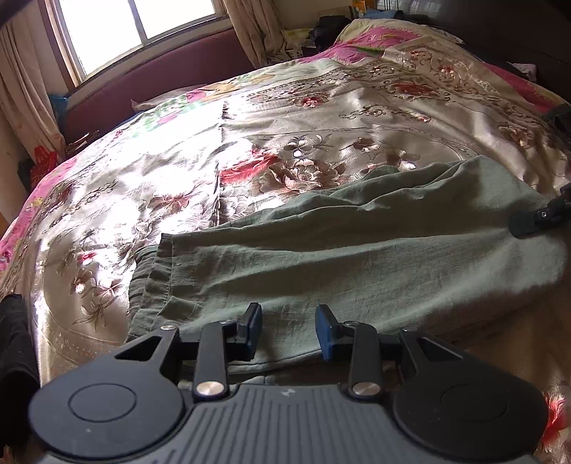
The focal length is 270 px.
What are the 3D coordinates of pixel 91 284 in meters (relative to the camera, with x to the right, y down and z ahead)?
(-0.237, 0.045, 0.258)

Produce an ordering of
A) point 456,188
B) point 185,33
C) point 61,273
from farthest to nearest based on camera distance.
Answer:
point 185,33 > point 61,273 > point 456,188

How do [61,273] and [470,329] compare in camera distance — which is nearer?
[470,329]

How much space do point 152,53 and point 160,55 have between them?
7.5 cm

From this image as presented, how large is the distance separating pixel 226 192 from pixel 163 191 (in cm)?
13.3

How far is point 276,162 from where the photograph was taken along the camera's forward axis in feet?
1.189

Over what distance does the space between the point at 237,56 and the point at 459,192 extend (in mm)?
2058

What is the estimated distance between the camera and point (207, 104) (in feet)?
2.323

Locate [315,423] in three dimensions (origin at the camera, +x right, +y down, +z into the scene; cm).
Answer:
(0.6, 3.9, 4.9)

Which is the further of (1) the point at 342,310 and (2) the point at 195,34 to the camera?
(2) the point at 195,34

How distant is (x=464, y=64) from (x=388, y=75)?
0.235 metres

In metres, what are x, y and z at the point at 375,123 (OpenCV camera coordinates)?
(0.158, -0.223, 0.425)

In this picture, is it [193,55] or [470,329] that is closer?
[470,329]

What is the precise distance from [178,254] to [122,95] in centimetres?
210.7

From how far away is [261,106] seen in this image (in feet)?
1.868

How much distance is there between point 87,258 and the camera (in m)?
0.295

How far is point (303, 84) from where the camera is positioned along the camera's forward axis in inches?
24.78

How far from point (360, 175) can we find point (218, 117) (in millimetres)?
415

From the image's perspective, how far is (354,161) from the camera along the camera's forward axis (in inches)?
13.14

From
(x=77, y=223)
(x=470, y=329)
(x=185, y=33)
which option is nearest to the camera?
(x=470, y=329)

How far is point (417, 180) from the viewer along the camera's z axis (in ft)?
0.660

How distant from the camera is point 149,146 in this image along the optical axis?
564 mm

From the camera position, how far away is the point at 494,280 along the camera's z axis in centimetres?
14.2
